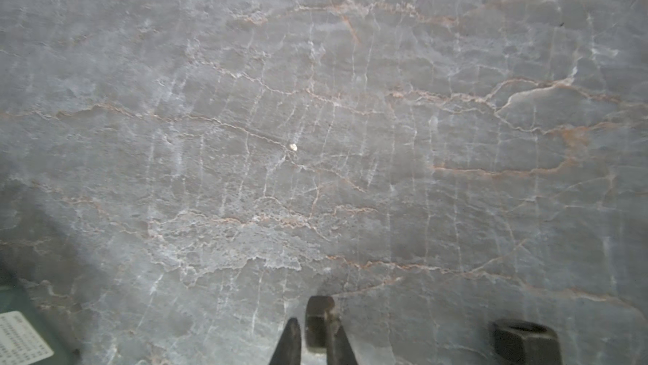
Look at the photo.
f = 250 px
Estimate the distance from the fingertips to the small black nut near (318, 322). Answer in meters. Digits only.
0.005
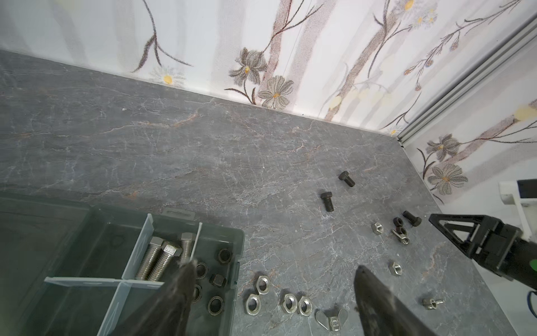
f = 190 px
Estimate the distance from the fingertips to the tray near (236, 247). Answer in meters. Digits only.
0.216
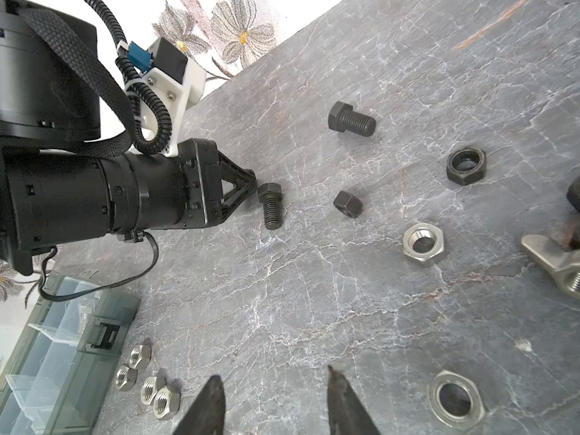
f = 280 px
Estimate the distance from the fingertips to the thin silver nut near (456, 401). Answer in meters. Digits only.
0.113
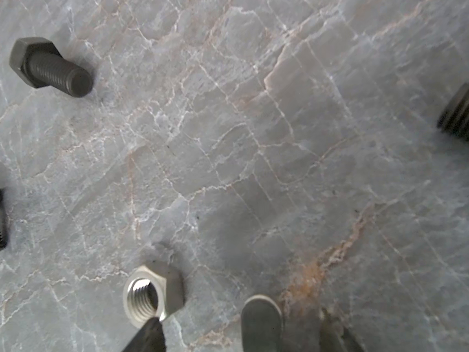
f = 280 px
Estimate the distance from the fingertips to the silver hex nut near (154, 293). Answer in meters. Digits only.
0.048
